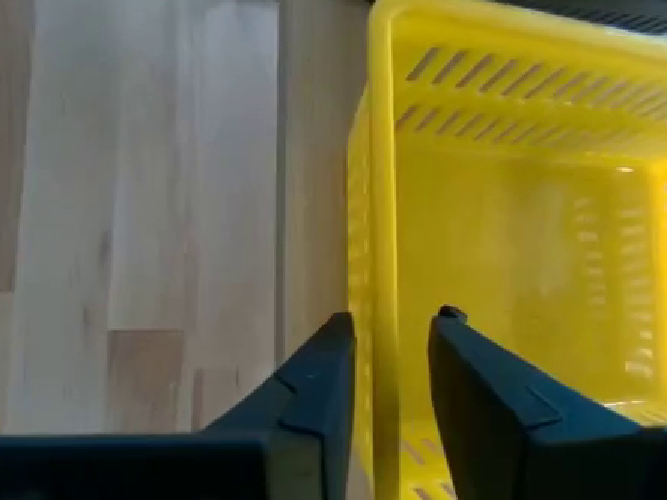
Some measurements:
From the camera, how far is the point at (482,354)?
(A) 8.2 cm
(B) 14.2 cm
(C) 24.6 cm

(A)

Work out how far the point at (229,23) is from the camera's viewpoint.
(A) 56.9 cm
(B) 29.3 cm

(B)

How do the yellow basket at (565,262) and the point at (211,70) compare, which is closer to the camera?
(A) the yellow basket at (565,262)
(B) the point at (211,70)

(A)

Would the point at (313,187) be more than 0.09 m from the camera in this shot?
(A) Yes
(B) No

(A)

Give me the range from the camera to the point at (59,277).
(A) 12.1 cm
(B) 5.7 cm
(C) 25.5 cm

(C)

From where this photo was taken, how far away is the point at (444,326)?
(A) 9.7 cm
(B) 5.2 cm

(A)

